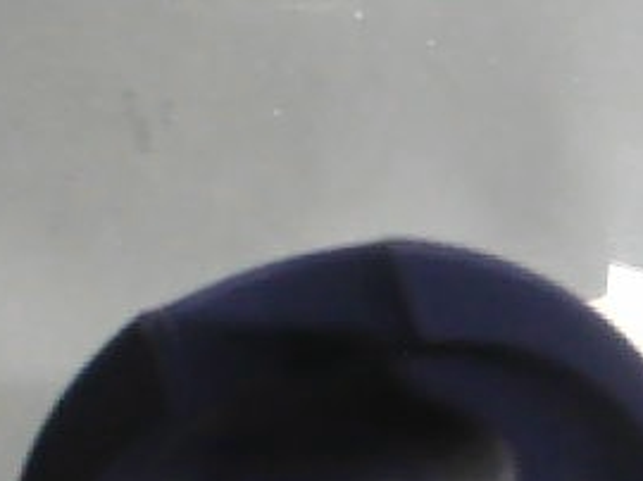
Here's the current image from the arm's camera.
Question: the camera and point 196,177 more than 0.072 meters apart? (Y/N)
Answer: Y

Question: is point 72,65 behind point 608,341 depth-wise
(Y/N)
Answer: Y

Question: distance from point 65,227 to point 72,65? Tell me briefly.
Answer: It comes to 0.022 meters.

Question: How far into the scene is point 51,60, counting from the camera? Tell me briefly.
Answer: That's 0.149 meters.

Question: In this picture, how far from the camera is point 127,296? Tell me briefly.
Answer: Depth: 0.159 meters.

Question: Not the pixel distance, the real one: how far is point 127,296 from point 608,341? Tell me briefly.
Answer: They're about 0.079 meters apart.

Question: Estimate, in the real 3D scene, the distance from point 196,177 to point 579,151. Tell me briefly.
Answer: It's about 0.052 meters.

